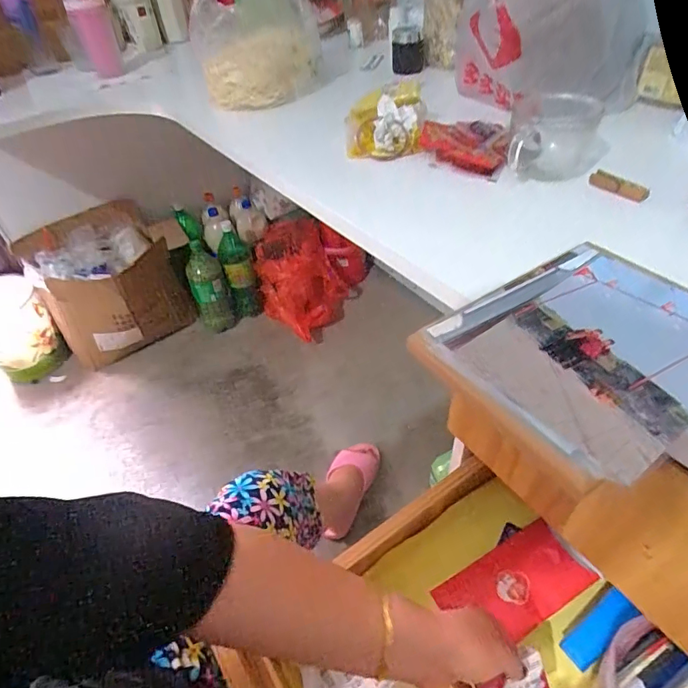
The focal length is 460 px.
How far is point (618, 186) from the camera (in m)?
0.486
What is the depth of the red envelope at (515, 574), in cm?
50.4
